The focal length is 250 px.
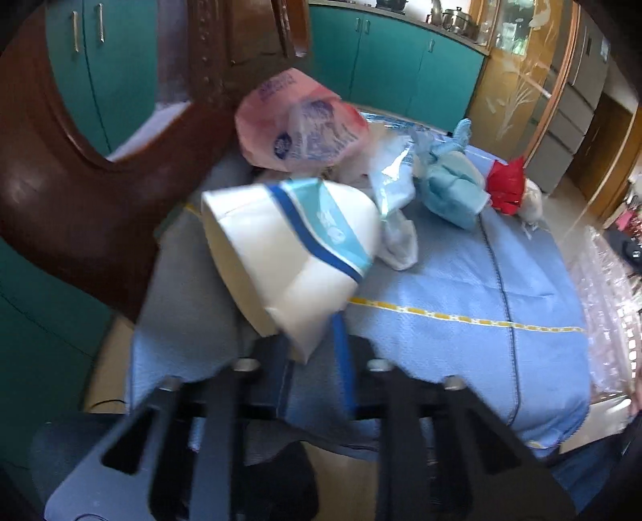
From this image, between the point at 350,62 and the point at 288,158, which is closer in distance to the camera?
the point at 288,158

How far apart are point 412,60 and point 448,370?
5.792ft

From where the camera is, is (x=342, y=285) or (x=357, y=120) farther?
(x=357, y=120)

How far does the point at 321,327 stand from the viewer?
0.371 ft

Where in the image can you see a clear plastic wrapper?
(395, 176)

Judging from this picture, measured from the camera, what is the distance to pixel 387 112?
147.7 centimetres

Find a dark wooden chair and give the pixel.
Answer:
(80, 192)

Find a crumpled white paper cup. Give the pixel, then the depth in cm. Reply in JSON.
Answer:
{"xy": [289, 256], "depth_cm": 10.6}

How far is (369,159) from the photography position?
161 mm

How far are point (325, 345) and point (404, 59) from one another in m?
1.77

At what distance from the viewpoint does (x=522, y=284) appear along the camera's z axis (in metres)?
0.17

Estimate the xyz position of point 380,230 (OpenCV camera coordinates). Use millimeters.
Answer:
(41, -16, 143)

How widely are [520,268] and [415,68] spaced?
5.423 feet

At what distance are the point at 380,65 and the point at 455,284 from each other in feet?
5.50

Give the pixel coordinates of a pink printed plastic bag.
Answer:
[297, 120]

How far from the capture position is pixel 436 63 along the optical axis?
1.08 meters

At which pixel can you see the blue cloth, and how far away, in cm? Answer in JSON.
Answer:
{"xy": [461, 280], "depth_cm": 17.2}

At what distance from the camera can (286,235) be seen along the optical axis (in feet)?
0.35

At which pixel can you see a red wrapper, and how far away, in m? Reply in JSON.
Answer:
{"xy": [505, 184], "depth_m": 0.213}

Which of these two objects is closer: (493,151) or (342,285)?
(342,285)

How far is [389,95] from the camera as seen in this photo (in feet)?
4.48

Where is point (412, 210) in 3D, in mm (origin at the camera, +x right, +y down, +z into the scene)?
(94, -44, 215)

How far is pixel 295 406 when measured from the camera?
4.48 inches
